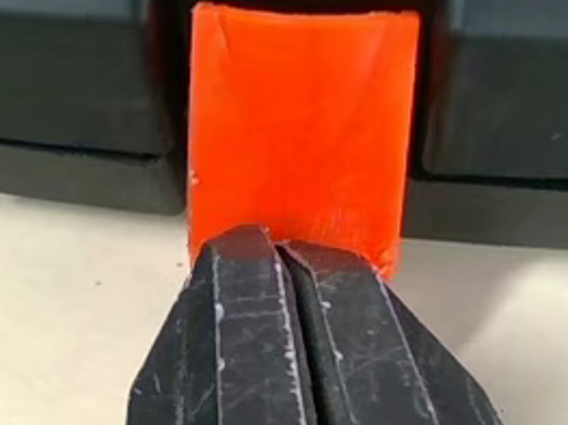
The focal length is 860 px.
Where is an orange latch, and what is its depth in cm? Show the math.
Position in the image: (301, 121)
Edges: (188, 135), (410, 145)
Size in the image = √((410 - 188)² + (145 - 135)²) = 222 px
Real size ≈ 2.9 cm
Depth = focal length × real size / size in the image = 860 × 2.9 / 222 = 11.2 cm
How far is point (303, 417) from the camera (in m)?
0.065
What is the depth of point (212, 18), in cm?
11.0
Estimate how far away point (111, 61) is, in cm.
11.6
